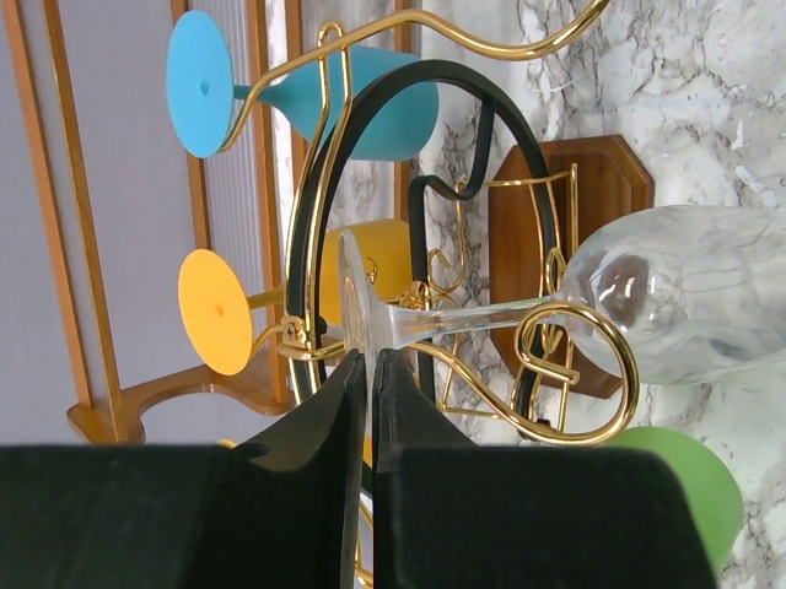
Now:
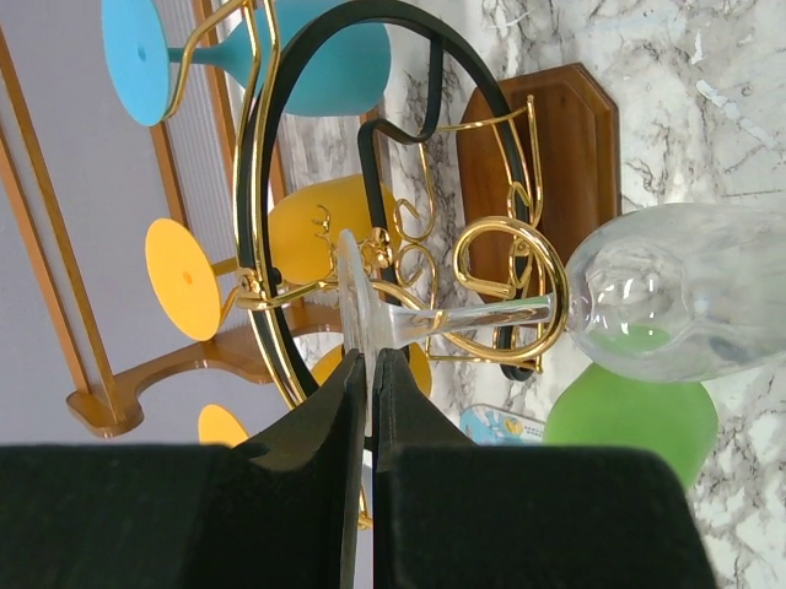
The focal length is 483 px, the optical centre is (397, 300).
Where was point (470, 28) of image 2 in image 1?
[514, 89]
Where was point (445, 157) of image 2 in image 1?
[475, 208]
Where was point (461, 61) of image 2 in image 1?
[507, 122]
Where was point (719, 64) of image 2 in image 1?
[759, 153]
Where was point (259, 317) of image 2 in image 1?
[301, 367]
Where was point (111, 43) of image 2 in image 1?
[174, 74]
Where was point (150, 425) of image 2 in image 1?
hidden
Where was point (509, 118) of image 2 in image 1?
[547, 180]
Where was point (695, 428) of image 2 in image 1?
[723, 518]
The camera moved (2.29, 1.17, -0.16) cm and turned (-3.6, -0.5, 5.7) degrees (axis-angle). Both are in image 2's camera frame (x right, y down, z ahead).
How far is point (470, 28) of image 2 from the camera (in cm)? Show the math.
In image 1: (514, 89)
Lens distortion: small
Corrected for the turn = (514, 89) rotated by (3.6, 0.5, -5.7) degrees = (498, 40)
Parallax in x = 498 - 470 = 28 px
Pixels from centre = 498 - 397 = 101 px
Depth = (focal length · move right - pixels from centre · move ahead) / parallax = (483 · 2.29 - 101 · (-0.16)) / 28 = (1106.07 - (-16.16)) / 28 = 1122.23 / 28 = 40.1 cm
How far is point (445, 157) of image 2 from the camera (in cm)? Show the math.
In image 1: (475, 208)
Lens distortion: small
Corrected for the turn = (475, 208) rotated by (3.6, 0.5, -5.7) degrees = (469, 168)
Parallax in x = 469 - 445 = 24 px
Pixels from centre = 469 - 397 = 72 px
Depth = (focal length · move right - pixels from centre · move ahead) / parallax = (483 · 2.29 - 72 · (-0.16)) / 24 = (1106.07 - (-11.52)) / 24 = 1117.59 / 24 = 46.6 cm
